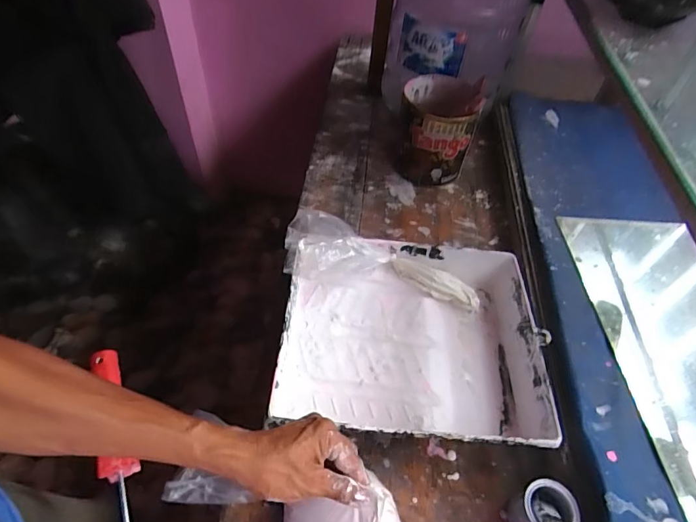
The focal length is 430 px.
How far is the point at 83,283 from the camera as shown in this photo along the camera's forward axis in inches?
46.81

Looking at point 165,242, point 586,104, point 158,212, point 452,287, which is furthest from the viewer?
point 165,242

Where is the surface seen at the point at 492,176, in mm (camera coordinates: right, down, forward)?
(309, -180, 924)

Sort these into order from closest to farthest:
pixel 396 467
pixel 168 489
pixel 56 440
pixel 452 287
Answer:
pixel 56 440
pixel 168 489
pixel 396 467
pixel 452 287

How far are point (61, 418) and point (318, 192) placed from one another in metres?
0.62

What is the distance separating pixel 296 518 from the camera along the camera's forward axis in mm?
414

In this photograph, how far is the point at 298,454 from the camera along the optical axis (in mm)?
352

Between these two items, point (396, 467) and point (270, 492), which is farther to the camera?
point (396, 467)

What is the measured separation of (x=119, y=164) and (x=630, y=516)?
1171mm

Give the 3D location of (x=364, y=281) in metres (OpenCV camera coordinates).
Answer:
(0.025, 0.032, 0.671)

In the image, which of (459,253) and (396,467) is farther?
(459,253)

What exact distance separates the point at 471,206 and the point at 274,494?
66.4 centimetres

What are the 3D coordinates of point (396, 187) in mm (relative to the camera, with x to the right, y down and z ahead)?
(99, -151, 882)

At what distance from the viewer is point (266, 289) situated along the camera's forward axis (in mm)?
1621

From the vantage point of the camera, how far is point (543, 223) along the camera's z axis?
759 mm

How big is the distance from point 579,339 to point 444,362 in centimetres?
19.0

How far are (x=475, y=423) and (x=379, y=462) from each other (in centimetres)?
13.5

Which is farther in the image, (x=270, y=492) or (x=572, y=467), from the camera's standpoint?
(x=572, y=467)

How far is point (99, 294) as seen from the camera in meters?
1.50

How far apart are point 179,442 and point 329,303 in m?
0.33

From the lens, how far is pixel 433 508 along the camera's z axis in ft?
1.67

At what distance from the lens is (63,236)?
1.15 meters

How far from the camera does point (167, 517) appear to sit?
3.515ft
